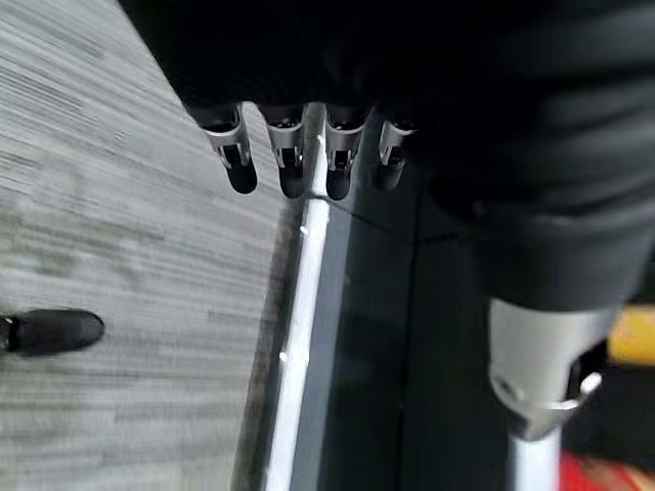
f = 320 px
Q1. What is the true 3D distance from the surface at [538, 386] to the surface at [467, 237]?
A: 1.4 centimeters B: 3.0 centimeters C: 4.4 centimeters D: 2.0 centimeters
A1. C

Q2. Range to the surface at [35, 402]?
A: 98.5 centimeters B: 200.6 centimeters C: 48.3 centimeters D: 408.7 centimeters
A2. C

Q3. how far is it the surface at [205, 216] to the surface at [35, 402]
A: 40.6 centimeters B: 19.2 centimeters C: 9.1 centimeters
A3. A

